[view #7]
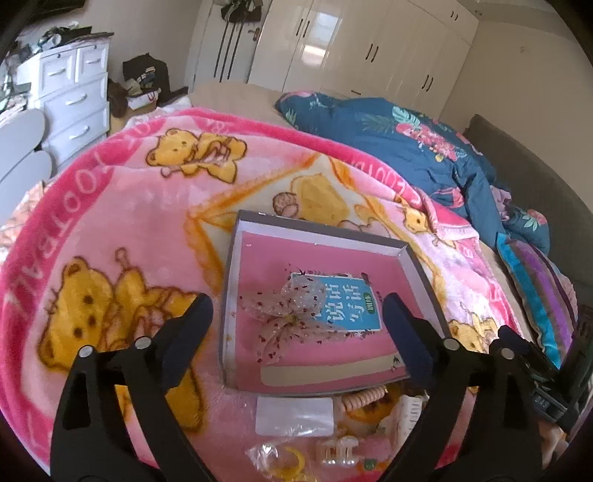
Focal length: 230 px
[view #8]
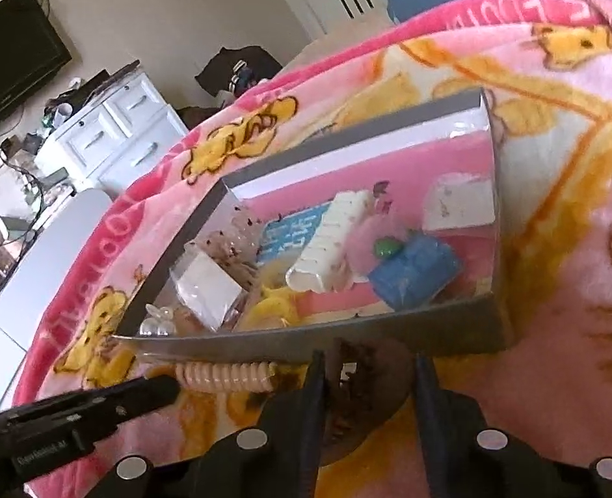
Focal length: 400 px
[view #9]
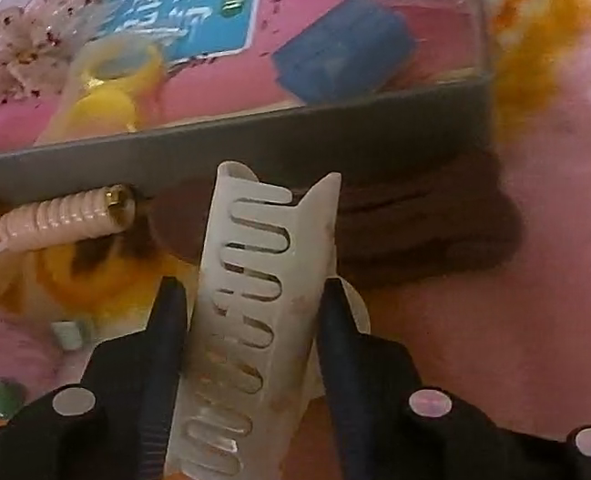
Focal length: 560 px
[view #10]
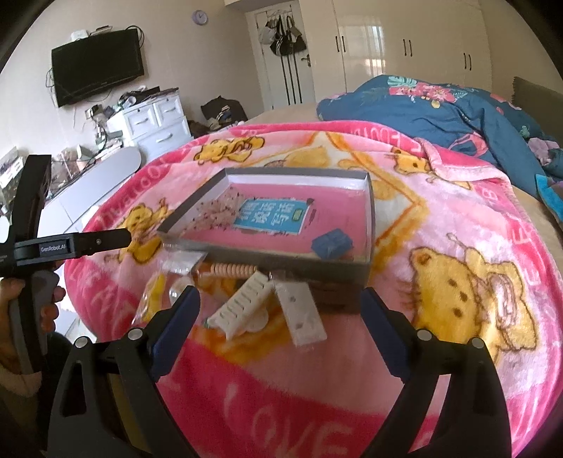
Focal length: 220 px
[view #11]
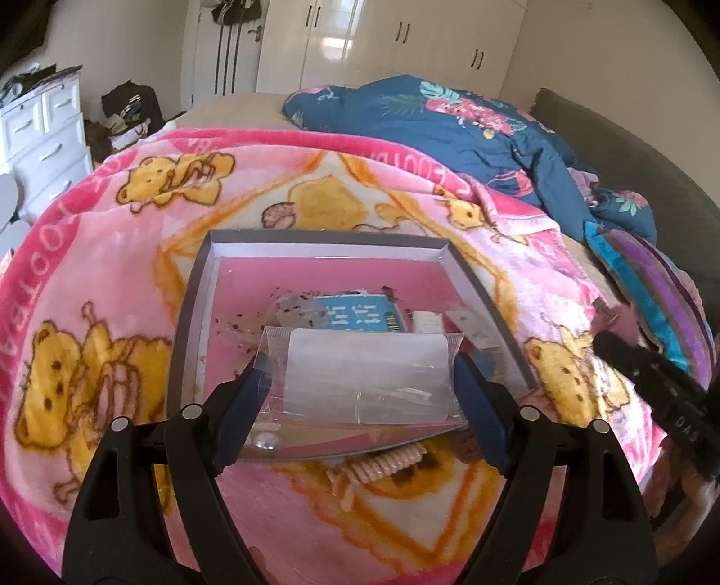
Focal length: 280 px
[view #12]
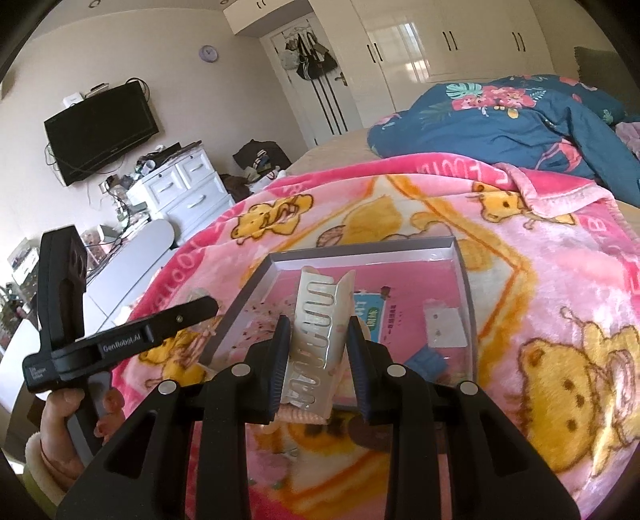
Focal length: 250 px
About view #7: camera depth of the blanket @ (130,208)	27.4 centimeters
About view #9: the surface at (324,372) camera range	10.1 centimeters
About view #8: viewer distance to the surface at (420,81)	46.7 centimeters
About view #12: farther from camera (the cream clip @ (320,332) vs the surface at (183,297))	the surface at (183,297)
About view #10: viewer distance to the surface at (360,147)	51.6 centimeters
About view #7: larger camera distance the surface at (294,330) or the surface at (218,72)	the surface at (218,72)
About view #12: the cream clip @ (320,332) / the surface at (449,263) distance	27.4 centimeters
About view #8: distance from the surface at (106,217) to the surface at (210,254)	38.8 centimeters
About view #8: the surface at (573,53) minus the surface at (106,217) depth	-30.4 centimeters
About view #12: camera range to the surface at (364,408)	6.6 centimeters
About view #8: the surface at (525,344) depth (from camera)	16.0 centimeters
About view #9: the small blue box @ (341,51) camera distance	17.6 centimeters
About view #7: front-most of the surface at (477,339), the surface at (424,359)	the surface at (424,359)
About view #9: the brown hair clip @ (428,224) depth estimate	14.9 centimeters
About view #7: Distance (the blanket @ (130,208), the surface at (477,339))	64.4 centimeters
